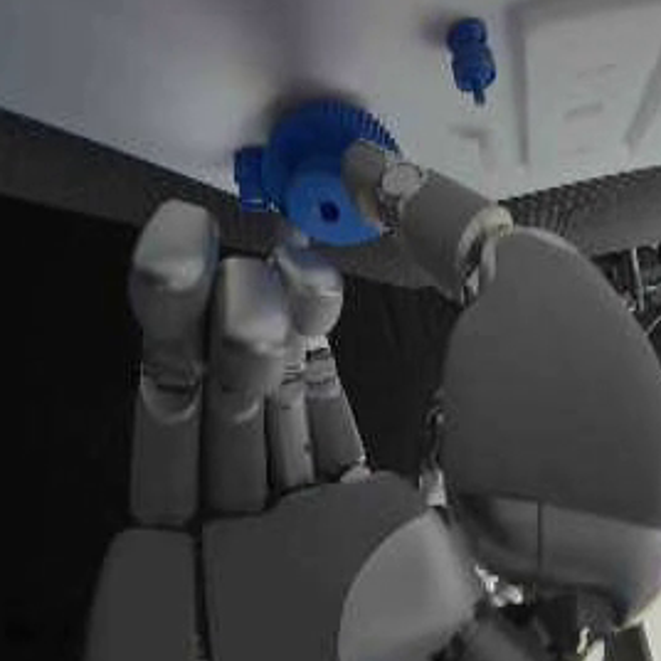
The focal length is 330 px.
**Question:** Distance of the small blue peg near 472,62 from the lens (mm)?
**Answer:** 79 mm

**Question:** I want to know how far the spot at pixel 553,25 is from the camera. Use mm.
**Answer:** 66 mm

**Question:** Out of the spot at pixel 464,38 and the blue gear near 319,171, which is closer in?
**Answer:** the spot at pixel 464,38

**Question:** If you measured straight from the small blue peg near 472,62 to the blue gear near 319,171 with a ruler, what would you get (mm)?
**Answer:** 60 mm

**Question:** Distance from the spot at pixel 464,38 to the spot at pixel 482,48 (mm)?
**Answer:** 6 mm

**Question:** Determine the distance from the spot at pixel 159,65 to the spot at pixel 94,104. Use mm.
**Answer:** 36 mm

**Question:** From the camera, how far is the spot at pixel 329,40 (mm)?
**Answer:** 89 mm

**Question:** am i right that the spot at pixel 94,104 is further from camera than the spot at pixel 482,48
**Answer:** yes

